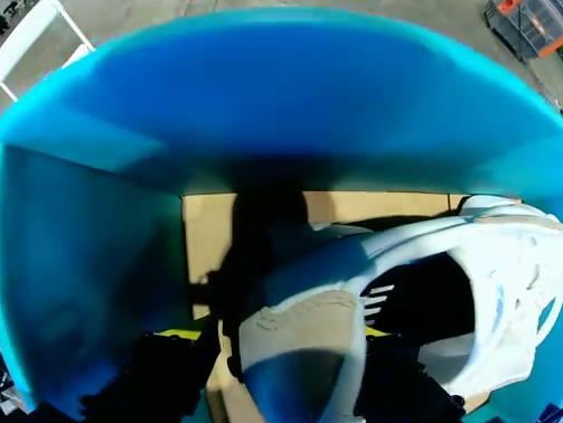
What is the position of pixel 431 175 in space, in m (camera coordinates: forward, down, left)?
(0.103, -0.020, -0.077)

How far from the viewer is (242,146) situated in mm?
68

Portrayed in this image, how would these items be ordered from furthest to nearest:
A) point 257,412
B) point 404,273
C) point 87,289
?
1. point 257,412
2. point 404,273
3. point 87,289

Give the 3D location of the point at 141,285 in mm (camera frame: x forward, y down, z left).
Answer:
(95, 35, 67)

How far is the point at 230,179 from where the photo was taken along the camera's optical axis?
11.3 cm

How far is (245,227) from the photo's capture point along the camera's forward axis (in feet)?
0.507

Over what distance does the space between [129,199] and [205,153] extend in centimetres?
4.9

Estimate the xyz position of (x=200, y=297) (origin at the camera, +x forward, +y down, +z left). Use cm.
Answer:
(15.1, 5.9, 5.6)

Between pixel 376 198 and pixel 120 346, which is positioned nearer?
pixel 120 346

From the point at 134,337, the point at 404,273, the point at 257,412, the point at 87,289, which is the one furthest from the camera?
the point at 257,412

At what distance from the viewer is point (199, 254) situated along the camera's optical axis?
15.3 centimetres

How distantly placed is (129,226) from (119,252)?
0.54 inches

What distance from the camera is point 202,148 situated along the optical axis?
0.067m

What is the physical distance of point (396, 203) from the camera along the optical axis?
160 mm

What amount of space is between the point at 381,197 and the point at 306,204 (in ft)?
0.183

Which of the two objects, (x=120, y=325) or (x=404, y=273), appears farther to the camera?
(x=404, y=273)

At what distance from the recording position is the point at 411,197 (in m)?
0.161

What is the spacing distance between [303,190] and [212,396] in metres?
0.180

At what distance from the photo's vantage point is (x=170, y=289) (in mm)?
126

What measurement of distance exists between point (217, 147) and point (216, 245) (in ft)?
0.324

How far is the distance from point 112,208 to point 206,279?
0.293 ft

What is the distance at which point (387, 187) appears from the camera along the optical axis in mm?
141
